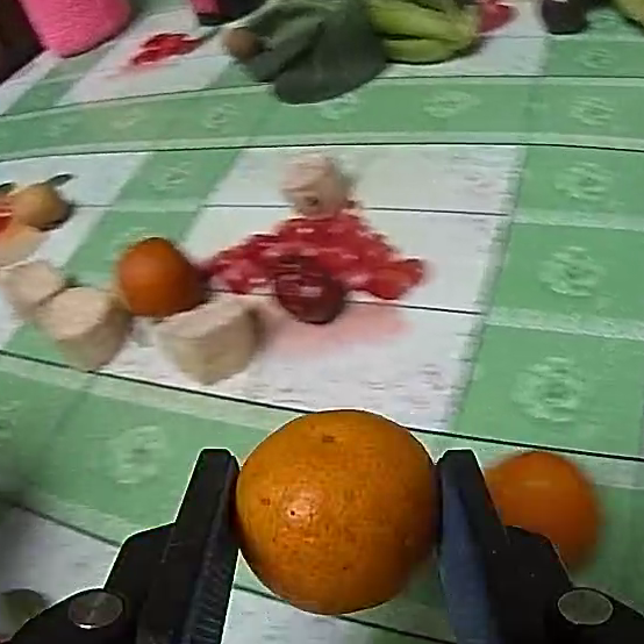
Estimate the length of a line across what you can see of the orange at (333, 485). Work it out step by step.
Physical size ≈ 3.3 cm
Edge pixels: (325, 412), (349, 613)
Size in the image = √((349 - 325)² + (613 - 412)²) = 202 px
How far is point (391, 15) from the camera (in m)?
0.349
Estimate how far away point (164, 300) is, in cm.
25.5
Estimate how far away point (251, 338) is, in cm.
23.9
